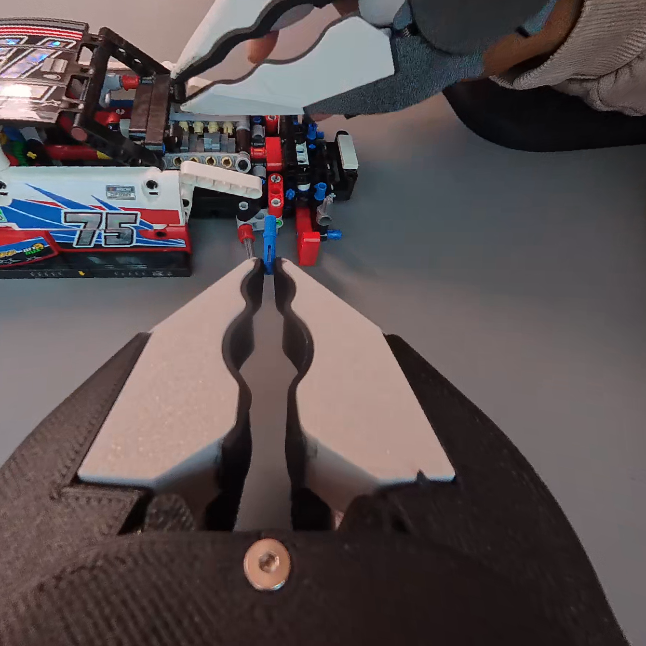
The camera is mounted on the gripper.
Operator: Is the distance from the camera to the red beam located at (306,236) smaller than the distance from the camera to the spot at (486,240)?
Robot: yes
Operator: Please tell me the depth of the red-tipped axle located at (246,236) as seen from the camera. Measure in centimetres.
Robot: 19.6 cm
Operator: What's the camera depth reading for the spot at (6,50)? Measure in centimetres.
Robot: 14.1 cm
